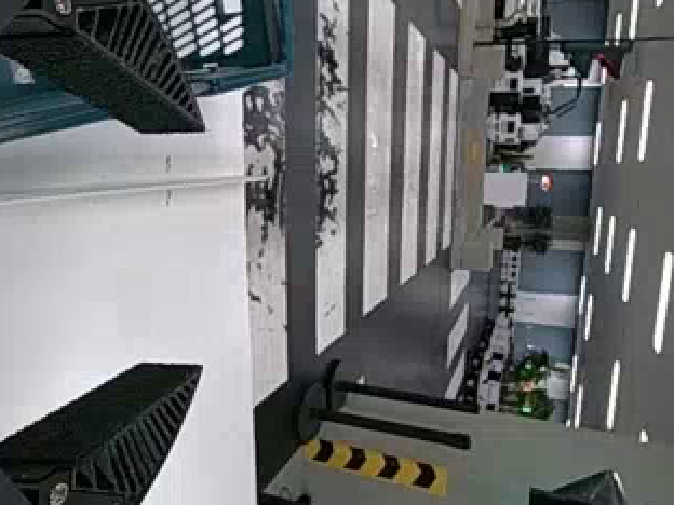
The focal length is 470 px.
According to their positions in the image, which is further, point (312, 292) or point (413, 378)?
point (413, 378)

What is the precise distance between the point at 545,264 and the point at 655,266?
344.45 inches

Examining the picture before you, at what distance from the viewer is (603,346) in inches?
356.72

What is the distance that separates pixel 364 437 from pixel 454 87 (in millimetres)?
4616

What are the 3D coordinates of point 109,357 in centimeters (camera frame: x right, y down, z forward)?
(-21.5, 10.0, 45.9)

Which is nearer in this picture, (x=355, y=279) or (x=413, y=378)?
(x=355, y=279)

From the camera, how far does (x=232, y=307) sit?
24.75 inches

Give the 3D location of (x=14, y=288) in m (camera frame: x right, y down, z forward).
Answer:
(-0.248, 0.027, 0.375)

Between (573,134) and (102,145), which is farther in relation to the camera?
(573,134)

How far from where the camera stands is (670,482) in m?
2.261

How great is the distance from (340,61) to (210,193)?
2.308 meters

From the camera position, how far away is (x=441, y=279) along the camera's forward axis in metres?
6.037

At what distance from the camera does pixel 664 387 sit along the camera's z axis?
518.6 centimetres

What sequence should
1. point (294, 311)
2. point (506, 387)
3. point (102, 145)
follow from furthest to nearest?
1. point (506, 387)
2. point (294, 311)
3. point (102, 145)

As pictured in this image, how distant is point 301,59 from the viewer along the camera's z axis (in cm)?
223.7

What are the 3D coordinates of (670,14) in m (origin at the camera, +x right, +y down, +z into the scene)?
(4.634, -3.325, 6.122)

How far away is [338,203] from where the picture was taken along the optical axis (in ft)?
9.137

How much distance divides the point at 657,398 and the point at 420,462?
4.590m

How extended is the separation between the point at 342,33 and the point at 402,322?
8.676ft

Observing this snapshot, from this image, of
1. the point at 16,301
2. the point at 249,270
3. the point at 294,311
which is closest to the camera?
the point at 16,301

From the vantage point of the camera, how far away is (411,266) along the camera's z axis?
4480 millimetres

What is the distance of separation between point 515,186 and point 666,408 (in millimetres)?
4497

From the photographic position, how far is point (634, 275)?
7259mm
